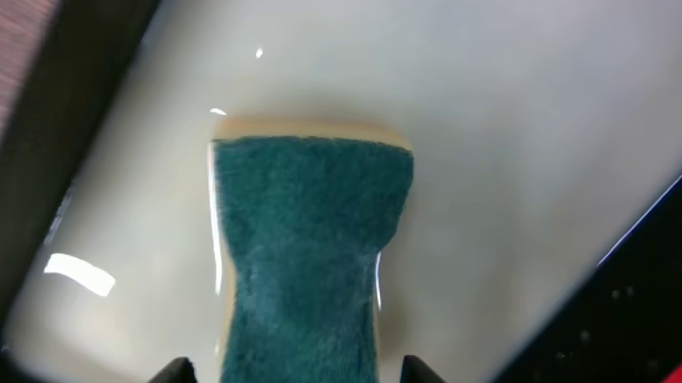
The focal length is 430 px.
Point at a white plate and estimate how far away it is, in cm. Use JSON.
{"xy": [545, 89], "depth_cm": 13.5}
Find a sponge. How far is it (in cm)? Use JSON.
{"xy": [314, 176], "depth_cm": 11.4}
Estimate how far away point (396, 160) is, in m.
0.113
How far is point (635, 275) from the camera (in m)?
0.143
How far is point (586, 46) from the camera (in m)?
0.132
